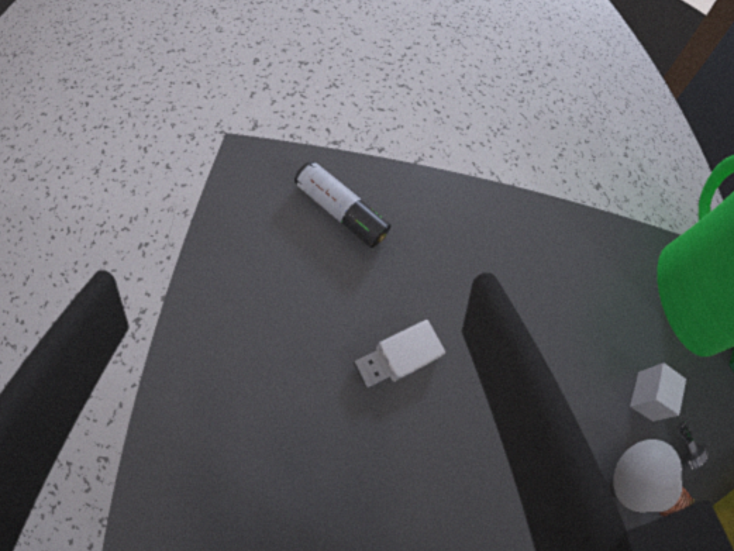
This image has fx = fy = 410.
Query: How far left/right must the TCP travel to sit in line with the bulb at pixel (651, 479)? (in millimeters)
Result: 149 millimeters right
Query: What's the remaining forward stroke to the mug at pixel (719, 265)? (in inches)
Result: About 1.7 inches
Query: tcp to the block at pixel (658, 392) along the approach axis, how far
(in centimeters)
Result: About 1.4 centimeters
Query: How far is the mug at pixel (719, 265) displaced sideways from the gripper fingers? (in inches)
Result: 8.4 inches right
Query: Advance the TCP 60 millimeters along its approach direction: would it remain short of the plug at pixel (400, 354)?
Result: No
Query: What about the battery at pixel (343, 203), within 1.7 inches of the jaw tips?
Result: No
